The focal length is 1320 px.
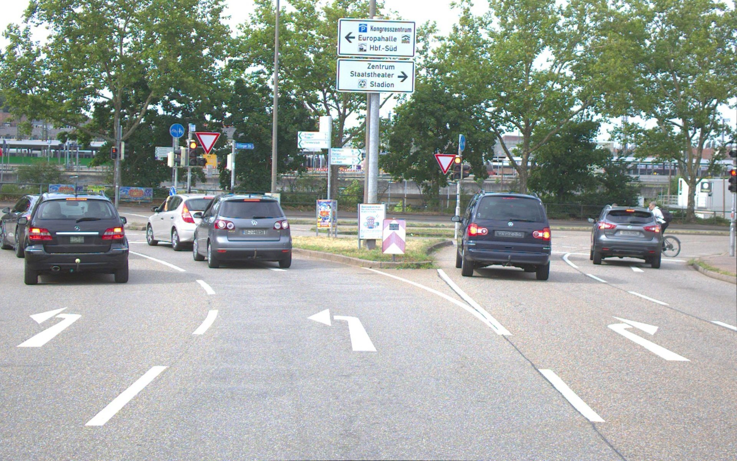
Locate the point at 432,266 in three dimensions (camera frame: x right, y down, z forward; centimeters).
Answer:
(142, 86, 2823)

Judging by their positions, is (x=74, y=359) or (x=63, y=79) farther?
(x=63, y=79)

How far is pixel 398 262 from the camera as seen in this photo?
2837 centimetres

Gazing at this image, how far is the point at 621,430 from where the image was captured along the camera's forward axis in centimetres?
907

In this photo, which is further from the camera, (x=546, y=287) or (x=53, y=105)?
(x=53, y=105)

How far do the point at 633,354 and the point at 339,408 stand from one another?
506 centimetres

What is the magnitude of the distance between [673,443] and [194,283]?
14479mm

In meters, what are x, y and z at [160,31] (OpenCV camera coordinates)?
(-9.89, -9.26, 63.21)

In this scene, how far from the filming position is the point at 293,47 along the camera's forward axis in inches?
2592

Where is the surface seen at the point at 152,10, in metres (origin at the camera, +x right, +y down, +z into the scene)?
(-10.96, -10.93, 67.44)

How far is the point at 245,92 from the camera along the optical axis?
67939 millimetres

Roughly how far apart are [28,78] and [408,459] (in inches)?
2321

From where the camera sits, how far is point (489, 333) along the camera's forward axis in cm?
1496

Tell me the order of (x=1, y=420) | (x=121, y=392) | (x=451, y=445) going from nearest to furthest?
(x=451, y=445) < (x=1, y=420) < (x=121, y=392)

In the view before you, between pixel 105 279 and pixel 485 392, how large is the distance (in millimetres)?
13441

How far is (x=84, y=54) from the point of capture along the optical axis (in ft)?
206

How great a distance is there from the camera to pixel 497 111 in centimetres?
7280

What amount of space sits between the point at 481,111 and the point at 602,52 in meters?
7.88

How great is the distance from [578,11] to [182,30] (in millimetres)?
22995

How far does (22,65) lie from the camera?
206ft

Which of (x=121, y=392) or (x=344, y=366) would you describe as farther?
(x=344, y=366)

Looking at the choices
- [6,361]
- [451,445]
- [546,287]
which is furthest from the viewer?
[546,287]

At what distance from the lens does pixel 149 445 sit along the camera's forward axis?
8.07 m
